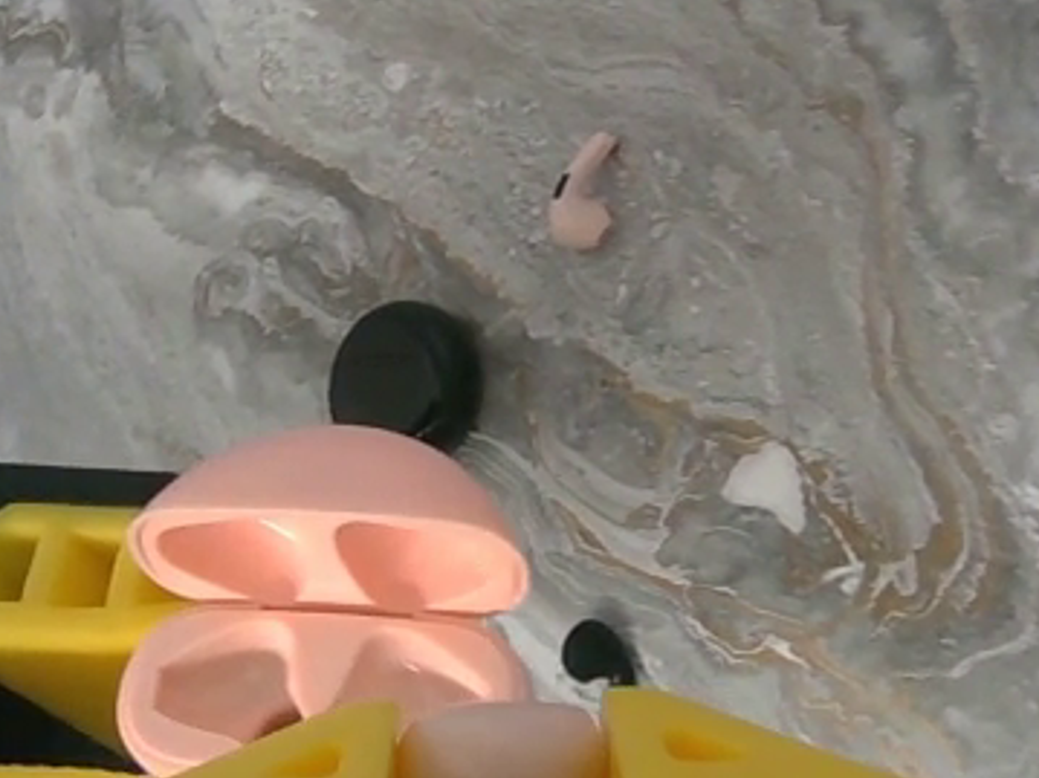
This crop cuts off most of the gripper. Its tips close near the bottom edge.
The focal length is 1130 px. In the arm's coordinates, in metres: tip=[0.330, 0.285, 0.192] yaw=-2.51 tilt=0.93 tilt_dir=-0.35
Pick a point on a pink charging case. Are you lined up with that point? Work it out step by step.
Pink charging case: pixel (342, 559)
Spot straight below the gripper: (502, 749)
Gap right in the image ≈ -0.034 m
Gap up in the image ≈ 0.020 m
Image right, in the arm's axes = (cos(yaw), sin(yaw)) = (cos(-2.51), sin(-2.51)) = (-0.807, -0.590)
Image up, in the arm's axes = (-sin(yaw), cos(yaw)) = (0.590, -0.807)
Move = gap right × image right + gap up × image up = -0.034 × (-0.807, -0.590) + 0.020 × (0.590, -0.807) = (0.039, 0.004) m
New position = tip + move = (0.330, 0.285) + (0.039, 0.004) = (0.369, 0.289) m
Distance to move = √(0.039² + 0.004²) = 0.039 m
Lined up (within 0.02 m)? 0.039 ≥ 0.02, so no
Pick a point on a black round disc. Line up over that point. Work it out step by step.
Black round disc: pixel (406, 365)
Spot straight below the gripper: (502, 749)
Gap right in the image ≈ -0.141 m
Gap up in the image ≈ 0.086 m
Image right, in the arm's axes = (cos(yaw), sin(yaw)) = (cos(-2.51), sin(-2.51)) = (-0.807, -0.590)
Image up, in the arm's axes = (-sin(yaw), cos(yaw)) = (0.590, -0.807)
Move = gap right × image right + gap up × image up = -0.141 × (-0.807, -0.590) + 0.086 × (0.590, -0.807) = (0.165, 0.014) m
New position = tip + move = (0.330, 0.285) + (0.165, 0.014) = (0.495, 0.299) m
Distance to move = √(0.165² + 0.014²) = 0.166 m
Lined up already (within 0.02 m)? 0.166 ≥ 0.02, so no
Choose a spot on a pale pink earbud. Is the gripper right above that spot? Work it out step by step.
Pale pink earbud: pixel (580, 218)
Spot straight below the gripper: (502, 749)
Gap right in the image ≈ -0.089 m, after correcting for the viewing angle (in raw pixels, the point is right of the landing spot)
Gap up in the image ≈ 0.119 m
Image right, in the arm's axes = (cos(yaw), sin(yaw)) = (cos(-2.51), sin(-2.51)) = (-0.807, -0.590)
Image up, in the arm's axes = (-sin(yaw), cos(yaw)) = (0.590, -0.807)
Move = gap right × image right + gap up × image up = -0.089 × (-0.807, -0.590) + 0.119 × (0.590, -0.807) = (0.142, -0.044) m
New position = tip + move = (0.330, 0.285) + (0.142, -0.044) = (0.472, 0.241) m
Distance to move = √(0.142² + (-0.044)²) = 0.149 m
Lined up (within 0.02 m)? 0.149 ≥ 0.02, so no
